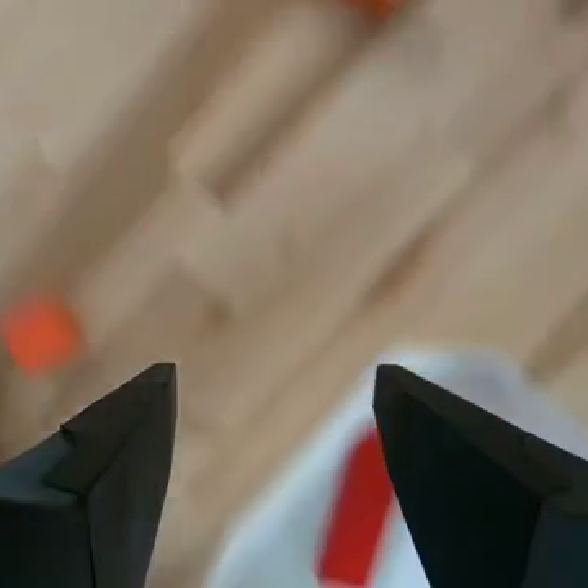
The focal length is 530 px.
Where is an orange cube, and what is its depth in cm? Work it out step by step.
Pixel: (41, 332)
Edge pixels: (10, 350), (76, 319)
Size in pixels = √((76 - 10)² + (350 - 319)²) = 73 px
Actual size ≈ 4.4 cm
Depth = focal length · actual size / size in pixels = 530 · 4.4 / 73 = 31.9 cm
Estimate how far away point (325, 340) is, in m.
0.307
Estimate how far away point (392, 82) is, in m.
0.296
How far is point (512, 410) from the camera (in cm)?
30.6
